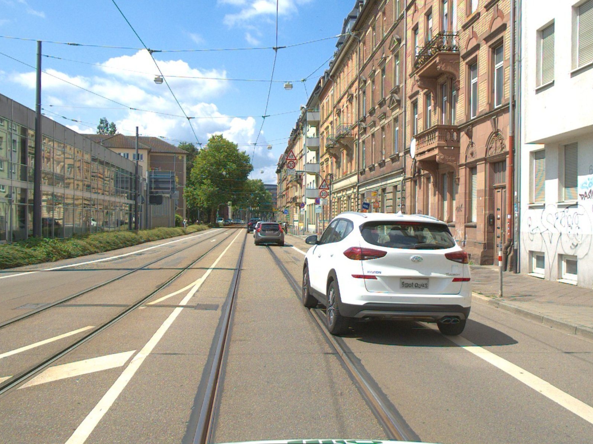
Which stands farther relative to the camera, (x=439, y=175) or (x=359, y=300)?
(x=439, y=175)

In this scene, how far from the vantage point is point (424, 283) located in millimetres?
7216

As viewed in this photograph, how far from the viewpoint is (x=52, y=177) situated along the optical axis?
3680cm

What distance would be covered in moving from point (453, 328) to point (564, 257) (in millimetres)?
8425

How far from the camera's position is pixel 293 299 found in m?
11.7

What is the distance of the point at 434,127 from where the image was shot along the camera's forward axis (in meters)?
22.6

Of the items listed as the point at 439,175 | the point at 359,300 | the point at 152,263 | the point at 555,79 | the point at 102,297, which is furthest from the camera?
the point at 439,175

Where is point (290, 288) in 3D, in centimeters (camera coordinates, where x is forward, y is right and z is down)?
(1362, -15, 144)

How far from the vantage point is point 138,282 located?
14.1m

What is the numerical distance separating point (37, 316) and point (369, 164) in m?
31.9

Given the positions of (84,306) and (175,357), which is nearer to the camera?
(175,357)

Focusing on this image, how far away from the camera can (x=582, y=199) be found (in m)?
14.1

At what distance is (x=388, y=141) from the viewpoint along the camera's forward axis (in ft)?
111

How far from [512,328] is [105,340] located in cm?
580

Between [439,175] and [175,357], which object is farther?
[439,175]

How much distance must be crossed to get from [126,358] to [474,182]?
17.6m

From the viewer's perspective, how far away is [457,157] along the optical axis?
73.6 feet

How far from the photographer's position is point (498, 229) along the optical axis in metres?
19.8

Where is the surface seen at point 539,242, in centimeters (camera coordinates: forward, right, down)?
(1620, 661, 53)

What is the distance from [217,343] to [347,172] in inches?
1644

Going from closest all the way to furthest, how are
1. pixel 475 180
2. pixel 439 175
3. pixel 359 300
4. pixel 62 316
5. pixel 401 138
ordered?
1. pixel 359 300
2. pixel 62 316
3. pixel 475 180
4. pixel 439 175
5. pixel 401 138

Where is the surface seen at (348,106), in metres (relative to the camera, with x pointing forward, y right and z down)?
(47.88, 4.20, -8.84)

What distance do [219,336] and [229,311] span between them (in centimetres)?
233
